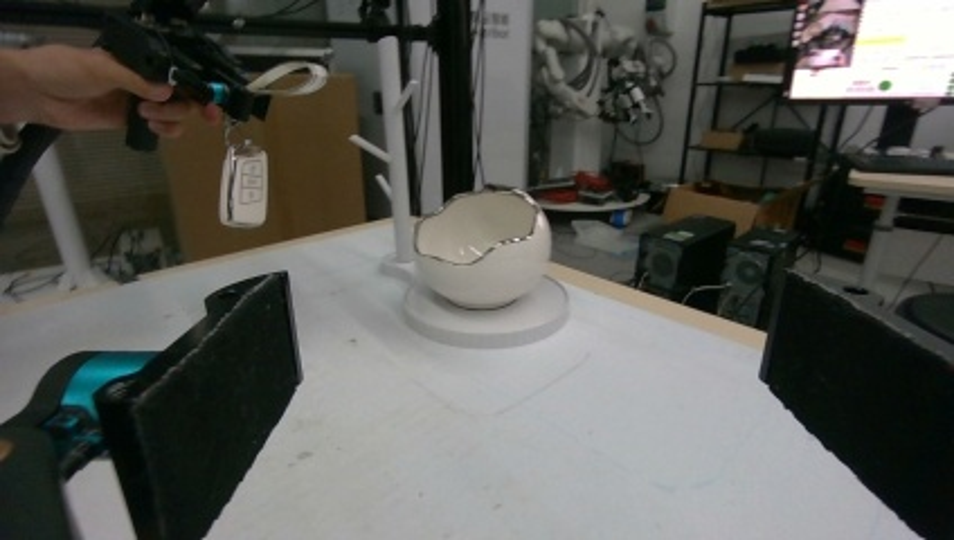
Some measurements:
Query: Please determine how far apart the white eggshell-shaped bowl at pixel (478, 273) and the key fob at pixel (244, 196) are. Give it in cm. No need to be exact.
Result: It comes to 20 cm.
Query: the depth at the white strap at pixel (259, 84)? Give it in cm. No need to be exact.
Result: 38 cm or so.
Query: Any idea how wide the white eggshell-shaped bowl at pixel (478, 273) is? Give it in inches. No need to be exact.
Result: About 5 in, judging by the image.
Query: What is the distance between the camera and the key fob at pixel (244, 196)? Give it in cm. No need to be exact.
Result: Its depth is about 38 cm.
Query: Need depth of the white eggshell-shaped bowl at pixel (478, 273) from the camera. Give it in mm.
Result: Close to 425 mm.
